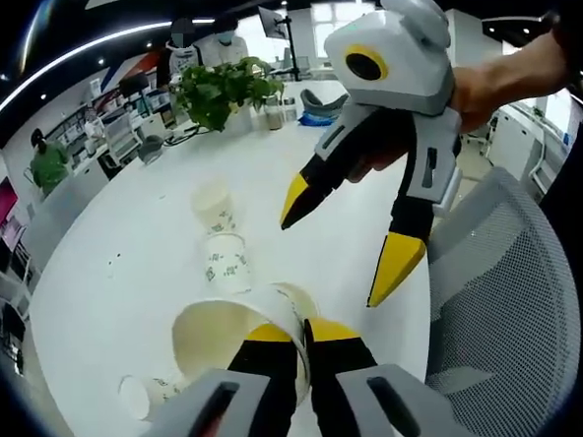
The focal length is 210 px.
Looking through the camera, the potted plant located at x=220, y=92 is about 0.53 m away.
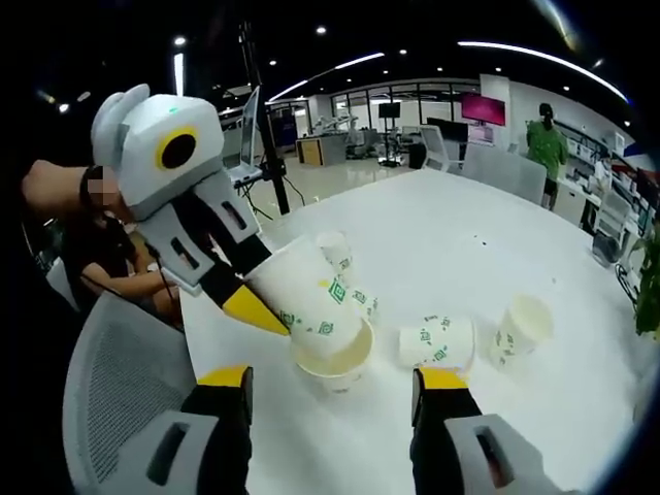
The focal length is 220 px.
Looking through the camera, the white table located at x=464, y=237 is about 0.44 m away.
